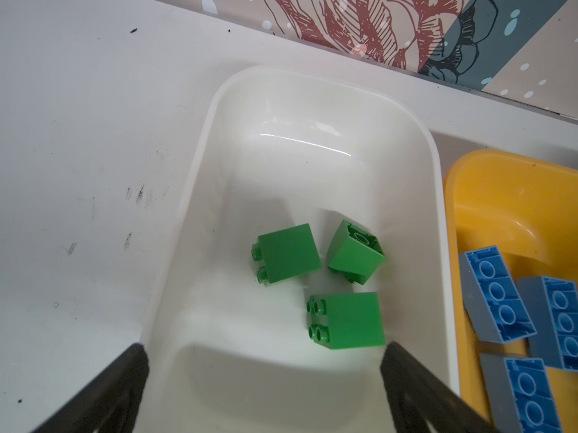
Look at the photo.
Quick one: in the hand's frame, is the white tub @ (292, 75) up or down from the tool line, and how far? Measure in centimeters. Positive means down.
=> -9
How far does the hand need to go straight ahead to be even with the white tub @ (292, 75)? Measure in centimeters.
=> 15
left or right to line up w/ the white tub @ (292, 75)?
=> right
